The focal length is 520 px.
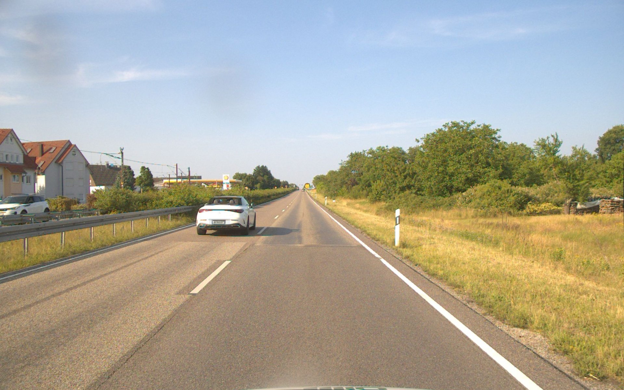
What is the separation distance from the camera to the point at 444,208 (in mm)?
48775

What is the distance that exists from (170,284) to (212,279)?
0.87 m

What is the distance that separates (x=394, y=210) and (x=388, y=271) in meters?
35.6

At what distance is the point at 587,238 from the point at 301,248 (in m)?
13.8

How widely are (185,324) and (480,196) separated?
49.2 meters

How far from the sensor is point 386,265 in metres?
11.4

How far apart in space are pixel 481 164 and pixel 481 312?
58.9m

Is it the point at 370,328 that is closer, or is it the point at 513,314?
the point at 370,328

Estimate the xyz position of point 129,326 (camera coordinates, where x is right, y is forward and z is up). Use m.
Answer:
(-2.16, 6.05, -1.48)

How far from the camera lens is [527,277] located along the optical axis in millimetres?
10475

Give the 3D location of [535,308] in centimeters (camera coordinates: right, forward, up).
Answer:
(294, 707, -150)

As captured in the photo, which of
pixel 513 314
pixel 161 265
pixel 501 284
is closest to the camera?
pixel 513 314

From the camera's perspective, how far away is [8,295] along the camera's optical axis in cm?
779

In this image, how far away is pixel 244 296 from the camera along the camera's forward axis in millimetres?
7876

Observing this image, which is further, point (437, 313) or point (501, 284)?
point (501, 284)

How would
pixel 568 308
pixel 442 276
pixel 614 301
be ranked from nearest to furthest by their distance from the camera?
pixel 568 308 < pixel 614 301 < pixel 442 276

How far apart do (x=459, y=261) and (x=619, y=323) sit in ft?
20.1

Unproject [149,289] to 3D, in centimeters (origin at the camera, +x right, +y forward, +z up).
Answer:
(-265, 832, -147)

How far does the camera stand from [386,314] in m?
6.81

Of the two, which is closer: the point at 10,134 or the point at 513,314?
the point at 513,314

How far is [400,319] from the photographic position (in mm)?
6608

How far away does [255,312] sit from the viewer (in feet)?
22.7

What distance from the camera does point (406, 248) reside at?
15.6m
